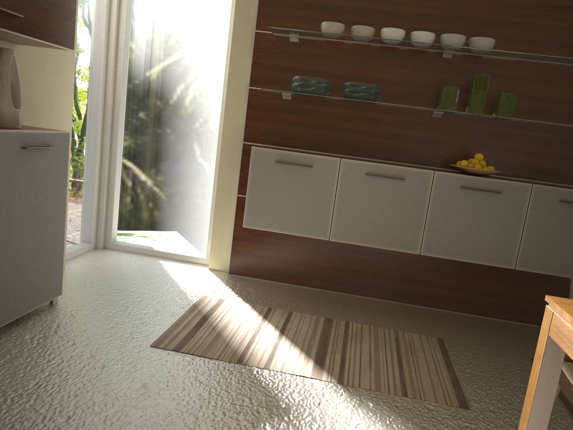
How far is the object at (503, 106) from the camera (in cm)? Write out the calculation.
Edge pixels: (507, 92), (503, 116)
Physical size ~ 16.2 cm
Size in pixels = sqrt((507 - 503)**2 + (116 - 92)**2) = 24 px
Focal length ~ 500 px
Distance from the camera = focal length * physical size / size in pixels = 500 * 16.2 / 24 = 337.5 cm
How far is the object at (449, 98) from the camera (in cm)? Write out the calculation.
Edge pixels: (450, 86), (446, 110)
Physical size ~ 16.2 cm
Size in pixels = sqrt((450 - 446)**2 + (110 - 86)**2) = 24 px
Distance from the camera = focal length * physical size / size in pixels = 500 * 16.2 / 24 = 337.5 cm
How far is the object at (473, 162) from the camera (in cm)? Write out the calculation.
Edge pixels: (456, 163), (494, 168)
Physical size ~ 26.3 cm
Size in pixels = sqrt((494 - 456)**2 + (168 - 163)**2) = 38 px
Distance from the camera = focal length * physical size / size in pixels = 500 * 26.3 / 38 = 346.1 cm
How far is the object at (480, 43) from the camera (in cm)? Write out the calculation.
Edge pixels: (468, 41), (494, 44)
Physical size ~ 17.2 cm
Size in pixels = sqrt((494 - 468)**2 + (44 - 41)**2) = 26 px
Distance from the camera = focal length * physical size / size in pixels = 500 * 17.2 / 26 = 330.8 cm
